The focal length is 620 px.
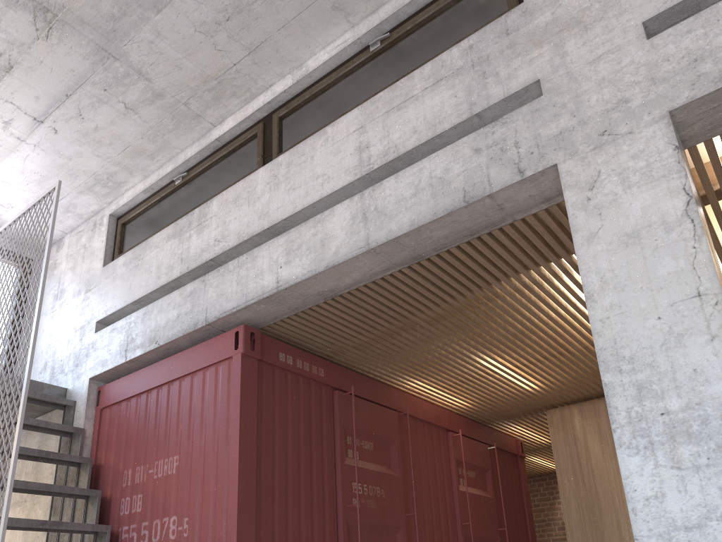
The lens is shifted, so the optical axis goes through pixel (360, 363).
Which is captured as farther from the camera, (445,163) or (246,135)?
(246,135)

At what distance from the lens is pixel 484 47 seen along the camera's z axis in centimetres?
362

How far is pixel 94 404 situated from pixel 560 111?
4412mm

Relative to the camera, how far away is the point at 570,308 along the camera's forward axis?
4.73 metres

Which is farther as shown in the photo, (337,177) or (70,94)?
(70,94)

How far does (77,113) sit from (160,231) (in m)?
1.12

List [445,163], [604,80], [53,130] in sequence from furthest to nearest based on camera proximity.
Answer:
[53,130] > [445,163] > [604,80]

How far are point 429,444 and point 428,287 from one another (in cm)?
241

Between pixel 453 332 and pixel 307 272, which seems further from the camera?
pixel 453 332

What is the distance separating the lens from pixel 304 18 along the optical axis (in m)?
4.38

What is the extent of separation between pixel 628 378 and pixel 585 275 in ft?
1.76

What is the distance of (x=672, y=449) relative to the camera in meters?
2.43

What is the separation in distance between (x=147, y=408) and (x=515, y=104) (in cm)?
353

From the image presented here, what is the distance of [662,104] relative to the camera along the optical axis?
2835mm

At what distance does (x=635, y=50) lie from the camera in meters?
2.99

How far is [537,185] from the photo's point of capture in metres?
3.27

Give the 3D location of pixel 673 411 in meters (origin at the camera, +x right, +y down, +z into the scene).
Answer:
(1.24, 0.19, 2.46)

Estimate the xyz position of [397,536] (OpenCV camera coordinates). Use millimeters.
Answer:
(315, 1494, 5361)

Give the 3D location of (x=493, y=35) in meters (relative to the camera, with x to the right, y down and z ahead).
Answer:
(0.77, -1.91, 3.60)

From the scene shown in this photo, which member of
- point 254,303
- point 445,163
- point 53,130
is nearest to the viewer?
point 445,163

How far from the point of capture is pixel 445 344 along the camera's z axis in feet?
17.0

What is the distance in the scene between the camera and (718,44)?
9.02 ft

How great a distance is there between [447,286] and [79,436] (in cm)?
342
